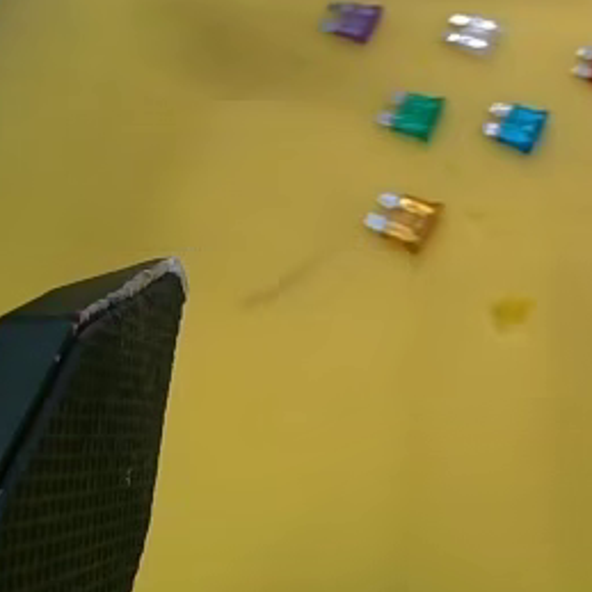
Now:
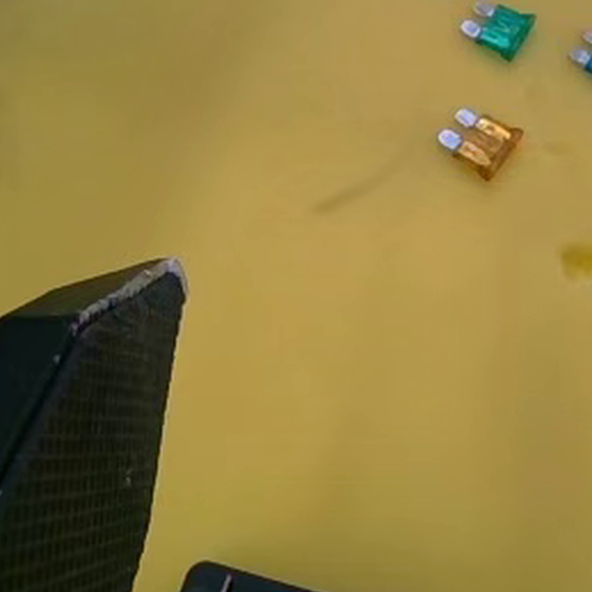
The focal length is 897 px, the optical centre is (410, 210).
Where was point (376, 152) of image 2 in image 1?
[307, 242]
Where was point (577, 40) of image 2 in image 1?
[485, 114]
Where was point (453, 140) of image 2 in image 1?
[379, 222]
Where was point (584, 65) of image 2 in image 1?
[494, 136]
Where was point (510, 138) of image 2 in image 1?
[433, 212]
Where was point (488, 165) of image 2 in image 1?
[414, 240]
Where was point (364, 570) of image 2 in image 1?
out of view
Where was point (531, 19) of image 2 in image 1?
[441, 101]
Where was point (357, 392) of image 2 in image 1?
[310, 465]
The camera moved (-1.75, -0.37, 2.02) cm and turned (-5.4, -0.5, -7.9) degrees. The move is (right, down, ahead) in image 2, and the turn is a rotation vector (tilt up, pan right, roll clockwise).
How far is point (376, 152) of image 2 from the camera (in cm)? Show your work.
Same point in image 1: (307, 242)
Lens distortion: small
Without the rotation = (307, 242) rotated by (5.4, 0.5, 7.9) degrees = (317, 144)
Shift in x = 317 - 376 = -59 px
Pixels from centre = 317 - 410 = -93 px
Depth = (focal length * move right - pixels from centre * move ahead) / shift = (897 * (-1.75) - (-93) * 2.02) / (-59) = (-1569.75 - (-187.86)) / (-59) = -1381.89 / (-59) = 23.4 cm
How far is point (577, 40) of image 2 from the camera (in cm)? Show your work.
Same point in image 1: (485, 114)
Lens distortion: small
Without the rotation = (485, 114) rotated by (5.4, 0.5, 7.9) degrees = (513, 40)
Shift in x = 513 - 577 = -64 px
Pixels from centre = 513 - 410 = 103 px
Depth = (focal length * move right - pixels from centre * move ahead) / shift = (897 * (-1.75) - 103 * 2.02) / (-64) = (-1569.75 - 208.06) / (-64) = -1777.81 / (-64) = 27.8 cm
